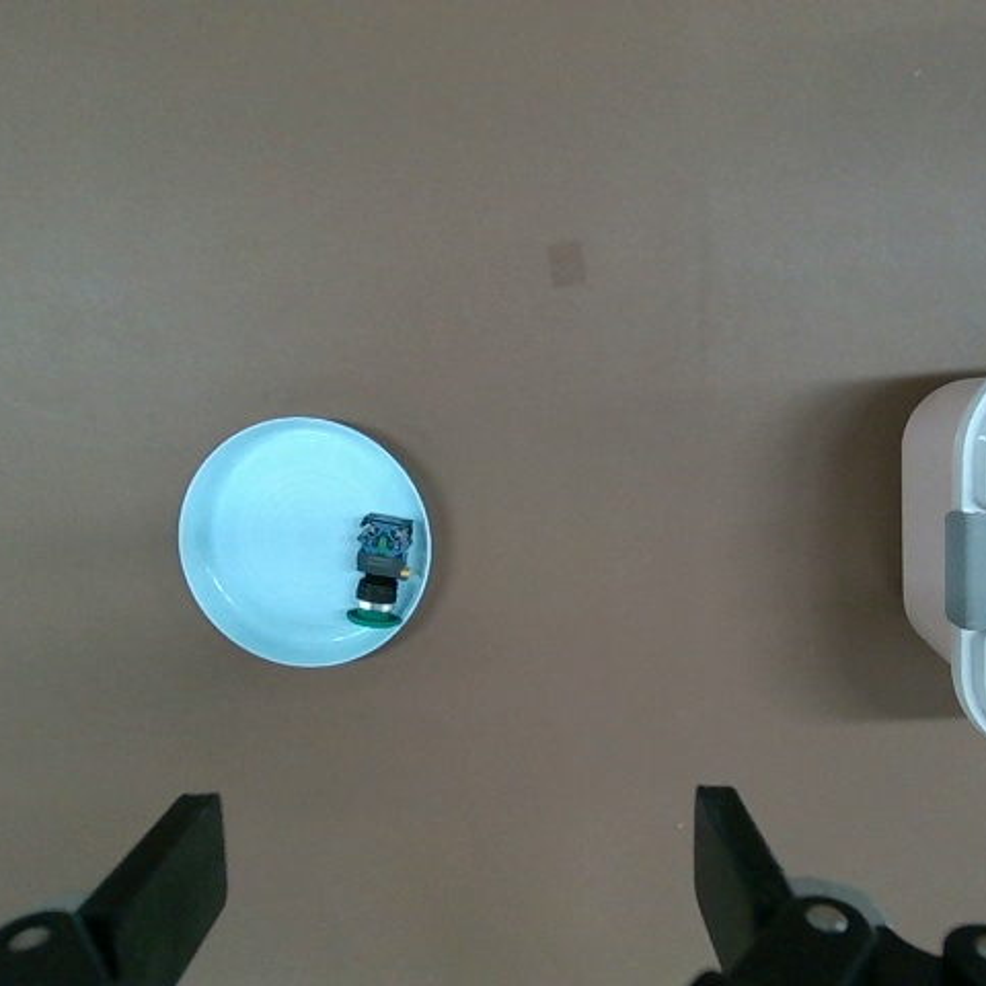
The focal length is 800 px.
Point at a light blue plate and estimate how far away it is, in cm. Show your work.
Position in the image: (276, 504)
Edge pixels: (305, 418), (305, 666)
Size in the image = 666 - 418 = 248 px
True size ≈ 18.4 cm
Depth = focal length * true size / size in the image = 800 * 18.4 / 248 = 59.4 cm
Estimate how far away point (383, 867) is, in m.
0.64
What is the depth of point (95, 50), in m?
0.55
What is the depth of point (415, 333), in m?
0.57
